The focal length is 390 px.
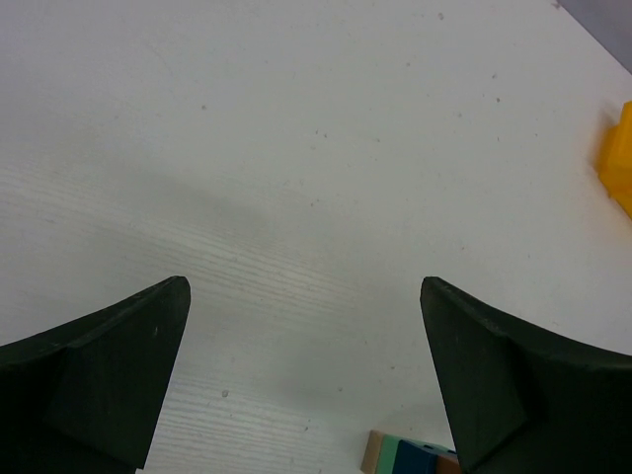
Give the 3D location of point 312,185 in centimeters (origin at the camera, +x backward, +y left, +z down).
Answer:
(-28.9, 0.7, -4.1)

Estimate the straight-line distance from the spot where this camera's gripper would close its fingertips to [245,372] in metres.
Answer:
0.12

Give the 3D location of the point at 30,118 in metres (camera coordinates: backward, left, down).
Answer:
(-0.206, 0.158, -0.066)

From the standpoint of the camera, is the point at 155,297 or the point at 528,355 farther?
the point at 155,297

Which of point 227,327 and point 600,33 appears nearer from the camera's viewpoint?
point 227,327

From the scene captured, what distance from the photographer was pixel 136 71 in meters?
0.24

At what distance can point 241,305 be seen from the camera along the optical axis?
0.25 m

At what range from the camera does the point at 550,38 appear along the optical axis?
19.31 inches

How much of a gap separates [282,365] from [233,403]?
0.04m

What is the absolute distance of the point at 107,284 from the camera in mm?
214

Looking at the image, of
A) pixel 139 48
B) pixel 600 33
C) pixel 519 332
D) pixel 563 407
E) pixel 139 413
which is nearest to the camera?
pixel 563 407

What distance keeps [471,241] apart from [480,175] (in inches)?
2.81

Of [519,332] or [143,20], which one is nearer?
[519,332]

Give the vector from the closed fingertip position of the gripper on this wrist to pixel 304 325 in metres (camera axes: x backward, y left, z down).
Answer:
(-0.122, 0.004, 0.036)

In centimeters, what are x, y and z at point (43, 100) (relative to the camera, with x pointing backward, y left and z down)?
(-21.0, 15.4, -7.7)

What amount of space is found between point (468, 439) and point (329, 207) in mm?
208

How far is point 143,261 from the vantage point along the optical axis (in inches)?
8.86

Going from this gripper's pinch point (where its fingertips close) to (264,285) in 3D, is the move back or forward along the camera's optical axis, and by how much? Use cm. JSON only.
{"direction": "forward", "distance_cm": 11.2}

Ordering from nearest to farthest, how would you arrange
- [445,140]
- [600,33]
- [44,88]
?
[44,88] < [445,140] < [600,33]

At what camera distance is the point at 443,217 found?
1.160 feet

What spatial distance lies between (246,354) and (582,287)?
0.41 m

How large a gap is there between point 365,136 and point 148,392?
0.851ft

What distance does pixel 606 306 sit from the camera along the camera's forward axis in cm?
47.5

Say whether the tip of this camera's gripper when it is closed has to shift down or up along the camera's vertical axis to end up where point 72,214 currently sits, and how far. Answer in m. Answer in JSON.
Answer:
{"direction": "up", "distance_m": 0.038}

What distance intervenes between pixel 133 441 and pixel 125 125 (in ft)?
0.61

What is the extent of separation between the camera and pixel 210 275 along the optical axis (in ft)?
0.80

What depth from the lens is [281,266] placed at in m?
0.27
